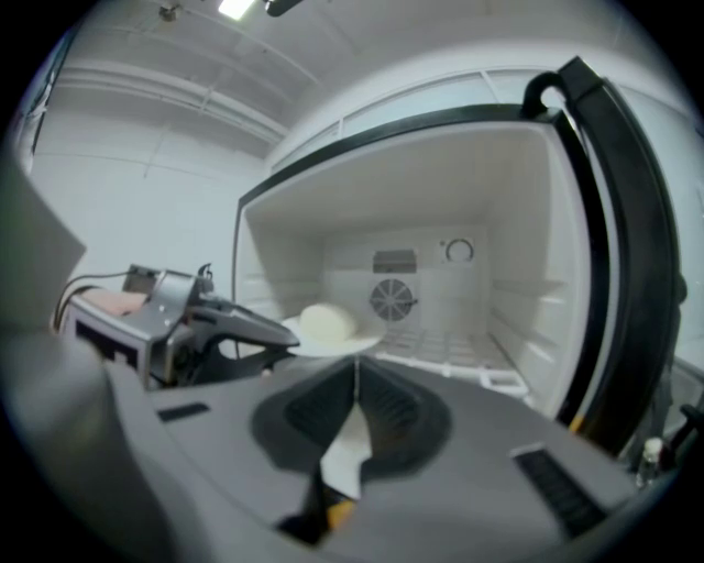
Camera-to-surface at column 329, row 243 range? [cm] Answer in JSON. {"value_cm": 37.8}
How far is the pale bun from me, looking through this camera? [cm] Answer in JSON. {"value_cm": 19.2}
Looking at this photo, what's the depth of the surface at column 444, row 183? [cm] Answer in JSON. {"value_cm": 14.1}
